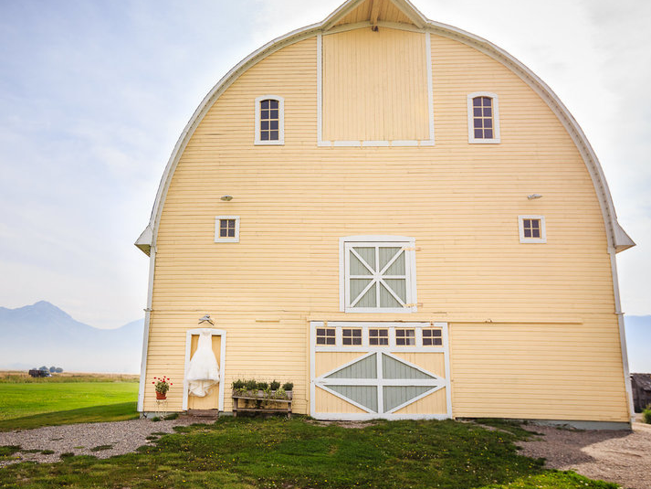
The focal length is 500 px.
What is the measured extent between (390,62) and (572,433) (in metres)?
11.9

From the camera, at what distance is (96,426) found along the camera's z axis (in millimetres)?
12765

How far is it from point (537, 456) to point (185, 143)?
41.8 feet

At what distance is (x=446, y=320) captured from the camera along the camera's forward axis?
581 inches

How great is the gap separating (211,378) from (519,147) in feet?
37.8

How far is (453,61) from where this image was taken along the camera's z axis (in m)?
16.4

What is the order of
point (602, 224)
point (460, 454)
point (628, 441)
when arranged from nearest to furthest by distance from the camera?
1. point (460, 454)
2. point (628, 441)
3. point (602, 224)

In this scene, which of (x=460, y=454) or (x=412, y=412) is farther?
(x=412, y=412)

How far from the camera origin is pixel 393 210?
1546 centimetres

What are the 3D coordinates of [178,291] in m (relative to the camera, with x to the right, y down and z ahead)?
(-4.43, 1.40, 14.79)

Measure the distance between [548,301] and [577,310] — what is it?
833mm

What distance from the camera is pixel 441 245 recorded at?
15238 millimetres

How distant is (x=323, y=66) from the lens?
1636 cm

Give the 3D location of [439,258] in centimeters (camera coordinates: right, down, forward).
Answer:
(334, 42, 1516)

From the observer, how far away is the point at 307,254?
15.1 m

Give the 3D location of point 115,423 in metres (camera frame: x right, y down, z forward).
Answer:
(-5.75, 4.90, 13.22)

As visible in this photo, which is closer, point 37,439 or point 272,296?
point 37,439

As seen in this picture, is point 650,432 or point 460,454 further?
point 650,432

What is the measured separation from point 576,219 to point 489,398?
5.86 m

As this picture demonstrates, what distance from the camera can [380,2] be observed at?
16100mm

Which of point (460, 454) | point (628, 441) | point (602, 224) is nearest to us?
point (460, 454)

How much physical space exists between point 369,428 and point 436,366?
303 cm

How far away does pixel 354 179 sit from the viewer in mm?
15606
